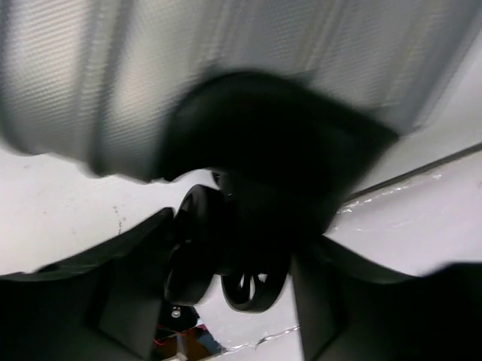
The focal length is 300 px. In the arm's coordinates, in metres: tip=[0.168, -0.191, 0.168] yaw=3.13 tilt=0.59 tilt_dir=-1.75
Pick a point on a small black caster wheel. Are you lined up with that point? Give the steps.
Small black caster wheel: at (191, 267)
Spot straight below the gripper: (227, 213)
Offset right in the picture ≈ -0.018 m
Offset up in the picture ≈ -0.013 m
Picture right, in the arm's axes = (cos(yaw), sin(yaw)) = (cos(3.13), sin(3.13)) = (-1.000, 0.012)
Picture up, in the arm's axes = (-sin(yaw), cos(yaw)) = (-0.012, -1.000)
Move = offset right · picture right + offset up · picture up = -0.018 · (-1.000, 0.012) + (-0.013) · (-0.012, -1.000) = (0.018, 0.013) m
New position = tip + move = (0.168, -0.191) + (0.018, 0.013) = (0.186, -0.178) m
Length of the move = √(0.018² + 0.013²) = 0.022 m
Lined up (within 0.02 m)? 0.022 ≥ 0.02, so no
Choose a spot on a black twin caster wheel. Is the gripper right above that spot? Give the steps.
Black twin caster wheel: at (203, 241)
Spot straight below the gripper: (227, 213)
Offset right in the picture ≈ -0.012 m
Offset up in the picture ≈ -0.001 m
Picture right, in the arm's axes = (cos(yaw), sin(yaw)) = (cos(3.13), sin(3.13)) = (-1.000, 0.012)
Picture up, in the arm's axes = (-sin(yaw), cos(yaw)) = (-0.012, -1.000)
Move = offset right · picture right + offset up · picture up = -0.012 · (-1.000, 0.012) + (-0.001) · (-0.012, -1.000) = (0.012, 0.001) m
New position = tip + move = (0.168, -0.191) + (0.012, 0.001) = (0.180, -0.190) m
Length of the move = √(0.012² + 0.001²) = 0.012 m
Lined up (within 0.02 m)? 0.012 < 0.02, so yes
